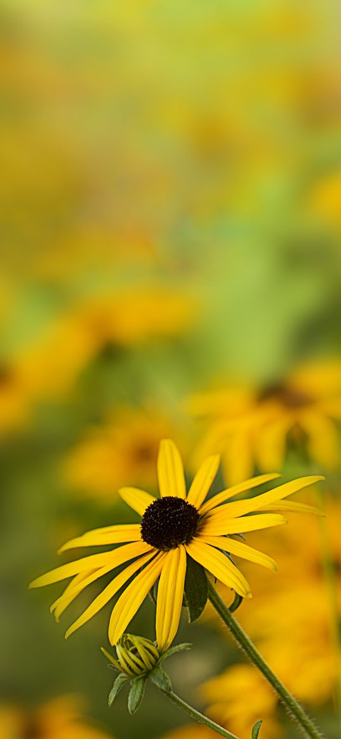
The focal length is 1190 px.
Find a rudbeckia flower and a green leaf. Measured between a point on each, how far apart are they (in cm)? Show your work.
Rudbeckia flower: pixel (172, 544), depth: about 29.1 cm
Green leaf: pixel (195, 589), depth: about 27.6 cm
Difference in the image plane: about 1.0 cm
Depth difference = 29.1 - 27.6 = 1.5 cm
Total distance = sqrt(difference in the image plane^2 + depth difference^2) = sqrt(1.0^2 + 1.5^2) = 1.8 cm
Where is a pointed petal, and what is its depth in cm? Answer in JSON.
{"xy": [90, 564], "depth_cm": 30.3}
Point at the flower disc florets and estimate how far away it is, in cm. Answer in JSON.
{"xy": [169, 523], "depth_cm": 29.5}
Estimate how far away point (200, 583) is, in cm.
27.7
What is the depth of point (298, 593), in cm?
37.9
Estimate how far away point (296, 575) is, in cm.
38.4
